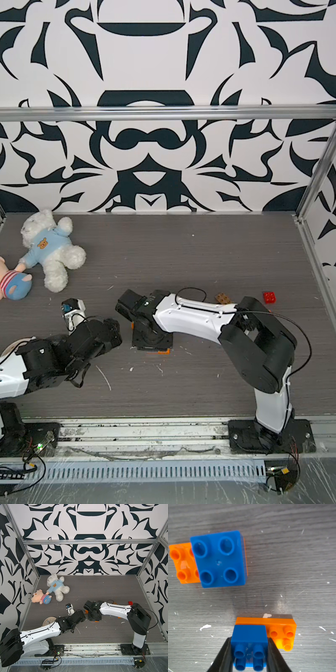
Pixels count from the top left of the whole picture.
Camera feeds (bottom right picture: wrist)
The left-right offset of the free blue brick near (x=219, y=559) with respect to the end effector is 2 cm to the left.
